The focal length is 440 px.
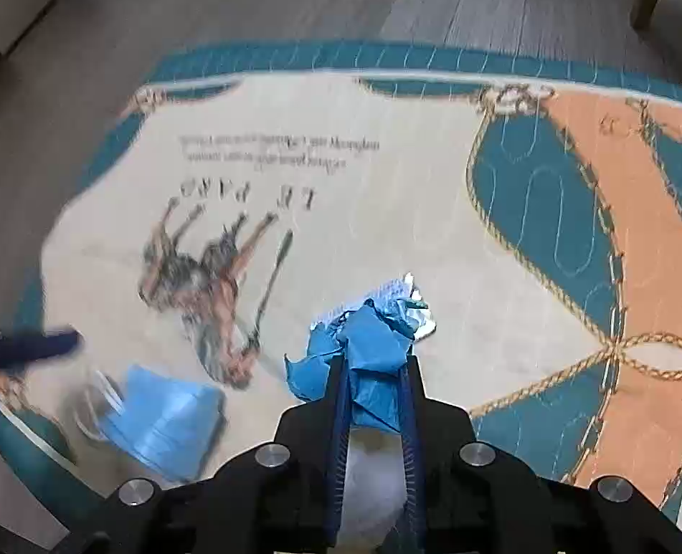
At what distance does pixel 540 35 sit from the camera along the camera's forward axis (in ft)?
1.870

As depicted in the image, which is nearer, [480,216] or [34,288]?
[480,216]

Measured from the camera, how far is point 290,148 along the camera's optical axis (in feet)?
0.947

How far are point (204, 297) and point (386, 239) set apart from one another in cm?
11.7

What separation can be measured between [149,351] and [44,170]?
2.991ft

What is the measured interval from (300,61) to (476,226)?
0.201 m

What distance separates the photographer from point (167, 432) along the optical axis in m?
0.192

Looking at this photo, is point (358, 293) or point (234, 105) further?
point (234, 105)

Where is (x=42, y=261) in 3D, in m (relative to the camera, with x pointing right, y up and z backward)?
(-0.271, 0.012, -0.333)

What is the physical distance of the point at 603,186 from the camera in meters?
0.207

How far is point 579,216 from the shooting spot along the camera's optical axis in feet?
0.677

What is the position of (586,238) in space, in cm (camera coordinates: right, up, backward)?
(12.6, 2.0, -20.1)

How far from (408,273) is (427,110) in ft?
0.373

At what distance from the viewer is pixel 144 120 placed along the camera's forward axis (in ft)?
1.191

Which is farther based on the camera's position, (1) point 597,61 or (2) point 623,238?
(1) point 597,61

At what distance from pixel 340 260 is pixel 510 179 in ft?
0.347

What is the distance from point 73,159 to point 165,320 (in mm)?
804

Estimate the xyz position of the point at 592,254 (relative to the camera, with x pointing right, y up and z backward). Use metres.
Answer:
(0.126, 0.011, -0.196)

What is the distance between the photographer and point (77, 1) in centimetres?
157.5

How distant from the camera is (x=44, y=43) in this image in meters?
1.437

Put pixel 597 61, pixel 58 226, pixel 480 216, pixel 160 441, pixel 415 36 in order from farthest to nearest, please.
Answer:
pixel 415 36 > pixel 597 61 > pixel 58 226 > pixel 480 216 > pixel 160 441

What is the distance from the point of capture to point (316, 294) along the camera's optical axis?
24.0 centimetres

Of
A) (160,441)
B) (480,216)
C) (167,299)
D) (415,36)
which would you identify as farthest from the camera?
(415,36)
